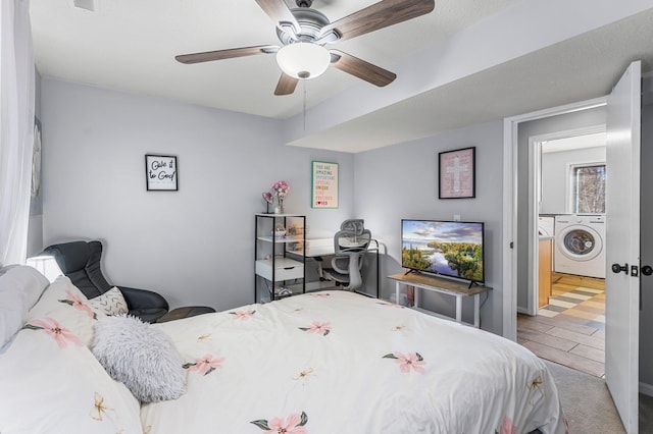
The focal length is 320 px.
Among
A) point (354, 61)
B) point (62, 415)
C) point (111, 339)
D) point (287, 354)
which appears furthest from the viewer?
point (354, 61)

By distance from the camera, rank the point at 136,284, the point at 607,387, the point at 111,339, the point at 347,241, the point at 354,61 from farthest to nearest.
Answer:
1. the point at 347,241
2. the point at 136,284
3. the point at 607,387
4. the point at 354,61
5. the point at 111,339

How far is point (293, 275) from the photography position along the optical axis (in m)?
3.56

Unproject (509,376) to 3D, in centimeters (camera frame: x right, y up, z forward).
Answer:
(78, -68, 138)

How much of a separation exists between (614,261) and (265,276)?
2941 millimetres

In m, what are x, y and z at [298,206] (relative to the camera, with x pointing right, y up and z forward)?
(-0.36, 0.14, 4.16)

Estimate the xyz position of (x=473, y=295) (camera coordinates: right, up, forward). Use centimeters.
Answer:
(143, -77, 313)

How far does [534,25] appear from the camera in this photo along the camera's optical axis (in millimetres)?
1683

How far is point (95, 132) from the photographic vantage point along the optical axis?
2.92 m

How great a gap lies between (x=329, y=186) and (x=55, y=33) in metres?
3.07

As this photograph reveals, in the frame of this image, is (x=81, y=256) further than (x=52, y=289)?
Yes

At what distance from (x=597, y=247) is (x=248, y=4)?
6.14 metres

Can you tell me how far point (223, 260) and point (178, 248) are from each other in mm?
505

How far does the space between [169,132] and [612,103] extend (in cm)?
364

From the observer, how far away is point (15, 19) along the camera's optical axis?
1.14 meters

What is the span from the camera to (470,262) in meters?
3.10

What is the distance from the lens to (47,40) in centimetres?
210

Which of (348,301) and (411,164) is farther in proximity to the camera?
(411,164)

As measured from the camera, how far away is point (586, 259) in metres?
5.38

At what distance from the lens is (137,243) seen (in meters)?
3.13

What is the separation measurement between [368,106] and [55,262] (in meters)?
2.55

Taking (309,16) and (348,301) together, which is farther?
(348,301)

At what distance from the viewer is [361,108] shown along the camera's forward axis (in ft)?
9.17
